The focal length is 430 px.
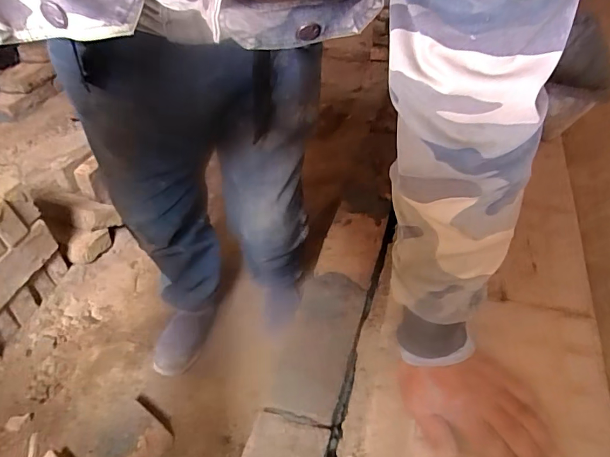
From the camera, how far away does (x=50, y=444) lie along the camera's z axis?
0.921m

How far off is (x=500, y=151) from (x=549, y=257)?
375 mm

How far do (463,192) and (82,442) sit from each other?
0.924m

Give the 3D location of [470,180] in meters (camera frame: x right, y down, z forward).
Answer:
(0.127, -0.037, 0.319)

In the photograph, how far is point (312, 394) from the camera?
639mm

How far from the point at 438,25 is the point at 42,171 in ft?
5.990

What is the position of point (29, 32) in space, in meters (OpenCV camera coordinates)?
(-0.177, -0.127, 0.292)

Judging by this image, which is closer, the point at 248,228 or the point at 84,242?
the point at 248,228

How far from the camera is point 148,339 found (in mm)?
1123

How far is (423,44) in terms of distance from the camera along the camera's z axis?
0.916ft

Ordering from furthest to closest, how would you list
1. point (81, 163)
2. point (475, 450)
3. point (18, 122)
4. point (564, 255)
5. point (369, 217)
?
1. point (18, 122)
2. point (81, 163)
3. point (369, 217)
4. point (564, 255)
5. point (475, 450)

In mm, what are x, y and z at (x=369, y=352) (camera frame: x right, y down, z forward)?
(89, 169, 579)

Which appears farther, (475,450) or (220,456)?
(220,456)

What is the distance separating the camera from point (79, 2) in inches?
10.97

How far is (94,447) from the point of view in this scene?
88.3 centimetres

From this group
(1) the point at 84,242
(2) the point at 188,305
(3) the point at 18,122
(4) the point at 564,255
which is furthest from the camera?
(3) the point at 18,122

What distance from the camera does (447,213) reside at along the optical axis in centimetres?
33.9

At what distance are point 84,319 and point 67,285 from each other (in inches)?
5.19

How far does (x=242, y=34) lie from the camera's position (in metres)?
0.324

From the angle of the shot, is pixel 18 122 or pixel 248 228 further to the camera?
pixel 18 122

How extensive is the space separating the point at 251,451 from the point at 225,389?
0.455m

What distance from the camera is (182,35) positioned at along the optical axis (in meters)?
0.527

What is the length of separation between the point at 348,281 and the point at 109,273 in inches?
33.26
